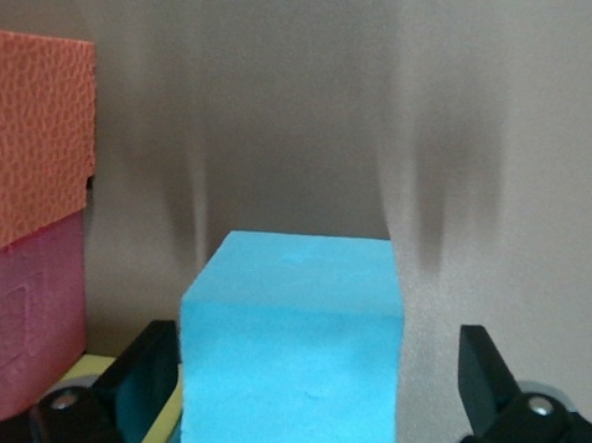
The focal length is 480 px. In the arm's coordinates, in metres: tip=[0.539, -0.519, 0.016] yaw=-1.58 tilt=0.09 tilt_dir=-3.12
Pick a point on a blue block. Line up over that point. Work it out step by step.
Blue block: pixel (292, 342)
Where the gripper would land: (319, 349)
Offset right in the picture: about -0.004 m
Offset up in the picture: about 0.024 m
Picture right, in the arm's axes = (cos(yaw), sin(yaw)) = (cos(-1.58), sin(-1.58)) = (-0.009, -1.000)
Picture up, in the arm's axes = (-sin(yaw), cos(yaw)) = (1.000, -0.009)
Move = offset right * picture right + offset up * picture up = -0.004 * (-0.009, -1.000) + 0.024 * (1.000, -0.009) = (0.024, 0.004) m
New position = tip + move = (0.539, -0.519) + (0.024, 0.004) = (0.563, -0.515) m
Length of the move = sqrt(0.024^2 + 0.004^2) = 0.024 m
Lined up to begin with (within 0.02 m)? 0.024 >= 0.02, so no
